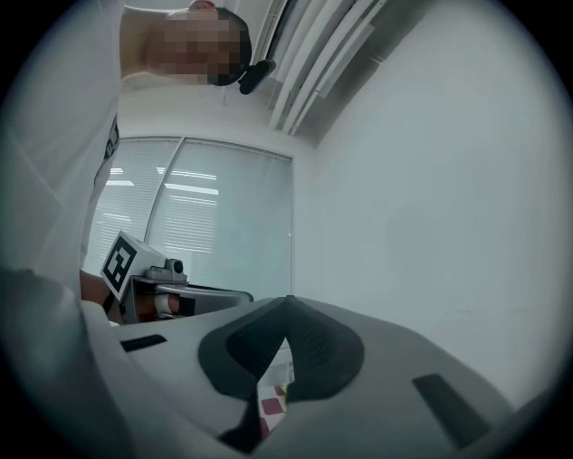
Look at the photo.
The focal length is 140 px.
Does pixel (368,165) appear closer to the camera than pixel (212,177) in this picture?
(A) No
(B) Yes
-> (B) Yes
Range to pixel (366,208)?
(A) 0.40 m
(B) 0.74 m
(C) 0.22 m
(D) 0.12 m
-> (B) 0.74 m
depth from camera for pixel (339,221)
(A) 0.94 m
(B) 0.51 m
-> (A) 0.94 m
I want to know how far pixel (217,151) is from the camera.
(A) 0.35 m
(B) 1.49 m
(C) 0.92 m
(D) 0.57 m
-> (C) 0.92 m
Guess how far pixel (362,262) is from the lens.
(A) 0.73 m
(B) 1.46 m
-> (A) 0.73 m
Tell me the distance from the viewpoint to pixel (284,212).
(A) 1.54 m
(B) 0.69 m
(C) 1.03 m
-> (C) 1.03 m
